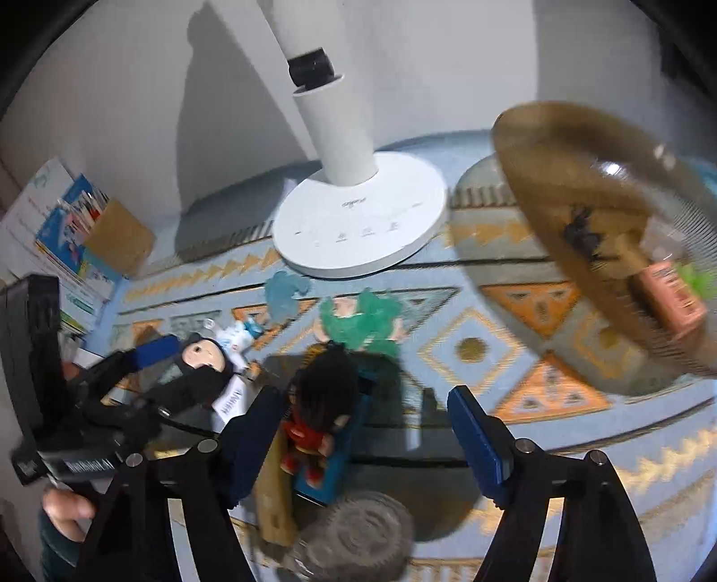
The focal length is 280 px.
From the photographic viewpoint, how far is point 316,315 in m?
0.196

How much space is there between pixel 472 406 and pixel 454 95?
0.282 metres

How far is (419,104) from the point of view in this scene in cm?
21.5

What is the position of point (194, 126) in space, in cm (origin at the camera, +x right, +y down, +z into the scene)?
(-20.5, -23.5, 23.1)

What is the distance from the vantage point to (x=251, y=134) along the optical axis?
0.255m

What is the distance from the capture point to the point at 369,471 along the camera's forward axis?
13.6cm

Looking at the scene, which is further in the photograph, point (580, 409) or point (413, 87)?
point (413, 87)

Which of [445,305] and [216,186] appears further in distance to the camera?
[216,186]

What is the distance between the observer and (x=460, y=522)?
109 mm

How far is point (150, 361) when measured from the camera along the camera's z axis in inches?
6.94

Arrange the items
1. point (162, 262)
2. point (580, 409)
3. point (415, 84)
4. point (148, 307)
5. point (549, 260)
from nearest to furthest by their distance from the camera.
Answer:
point (580, 409) < point (549, 260) < point (415, 84) < point (148, 307) < point (162, 262)

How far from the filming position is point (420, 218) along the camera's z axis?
0.190 metres

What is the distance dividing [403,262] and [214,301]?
177 mm

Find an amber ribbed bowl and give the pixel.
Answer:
[583,251]

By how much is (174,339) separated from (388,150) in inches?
11.30

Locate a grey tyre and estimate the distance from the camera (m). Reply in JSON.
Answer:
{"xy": [359, 537], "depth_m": 0.108}

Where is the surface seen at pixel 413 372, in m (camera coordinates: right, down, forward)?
(0.030, 0.032, 0.157)

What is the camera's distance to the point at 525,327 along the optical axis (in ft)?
0.489

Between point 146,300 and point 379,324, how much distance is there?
33.2 centimetres
